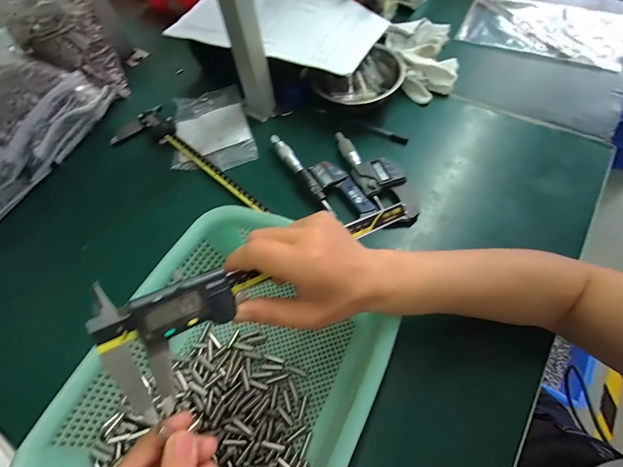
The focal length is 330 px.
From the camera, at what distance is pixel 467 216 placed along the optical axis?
0.403 m

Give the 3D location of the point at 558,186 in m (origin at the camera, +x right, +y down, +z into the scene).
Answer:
(0.308, -0.059, 0.416)

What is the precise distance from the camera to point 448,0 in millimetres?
818

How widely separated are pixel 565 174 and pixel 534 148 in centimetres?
5.1

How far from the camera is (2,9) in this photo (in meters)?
0.484

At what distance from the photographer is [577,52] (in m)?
0.519

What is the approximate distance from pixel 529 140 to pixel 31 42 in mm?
713

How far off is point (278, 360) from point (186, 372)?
0.092 m

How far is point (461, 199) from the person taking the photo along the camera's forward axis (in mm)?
409

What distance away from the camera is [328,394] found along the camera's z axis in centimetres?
31.5

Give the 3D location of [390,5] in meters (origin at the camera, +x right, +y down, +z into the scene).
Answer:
(0.136, -0.396, 0.580)

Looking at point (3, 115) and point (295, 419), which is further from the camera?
point (3, 115)

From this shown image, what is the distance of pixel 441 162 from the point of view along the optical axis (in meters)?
0.442

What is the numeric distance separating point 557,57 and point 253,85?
1.573 feet

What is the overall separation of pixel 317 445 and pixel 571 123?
20.00 inches

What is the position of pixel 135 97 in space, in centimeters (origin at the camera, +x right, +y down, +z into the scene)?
(-30.6, -23.6, 58.0)

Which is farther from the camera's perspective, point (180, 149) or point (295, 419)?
point (180, 149)

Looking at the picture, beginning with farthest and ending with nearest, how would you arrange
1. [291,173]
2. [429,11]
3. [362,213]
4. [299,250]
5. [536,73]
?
[429,11]
[536,73]
[291,173]
[362,213]
[299,250]

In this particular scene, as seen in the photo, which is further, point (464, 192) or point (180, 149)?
point (180, 149)

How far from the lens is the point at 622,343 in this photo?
250 millimetres

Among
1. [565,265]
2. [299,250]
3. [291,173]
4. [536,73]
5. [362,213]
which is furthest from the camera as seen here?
[536,73]

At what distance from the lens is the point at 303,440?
300mm

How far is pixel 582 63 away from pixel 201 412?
702 mm
